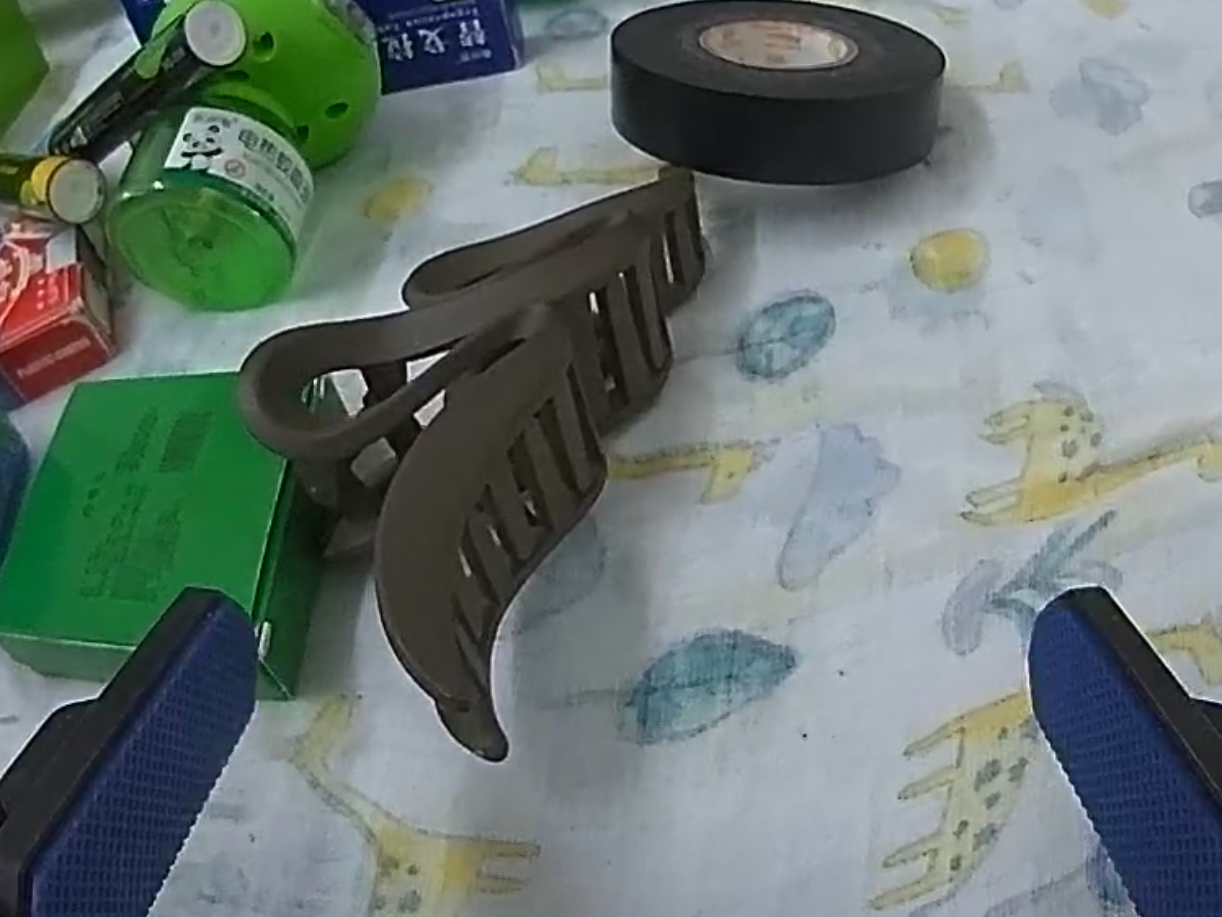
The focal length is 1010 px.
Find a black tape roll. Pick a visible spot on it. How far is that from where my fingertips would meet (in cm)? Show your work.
Where the fingertips would meet: at (657, 589), depth ~ 12.9 cm
Black tape roll: at (767, 92), depth ~ 19.4 cm
Ahead = object depth - fingertip depth = 19.4 - 12.9 = 6.5 cm
Right of the fingertips ~ 2.2 cm
Down from the fingertips ~ -8.0 cm
Total distance = sqrt(ahead**2 + right**2 + down**2) = sqrt(6.5**2 + 2.2**2 + (-8.0)**2) = 10.5 cm
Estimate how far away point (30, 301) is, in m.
0.21
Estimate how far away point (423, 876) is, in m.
0.13
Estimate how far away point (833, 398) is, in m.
0.18
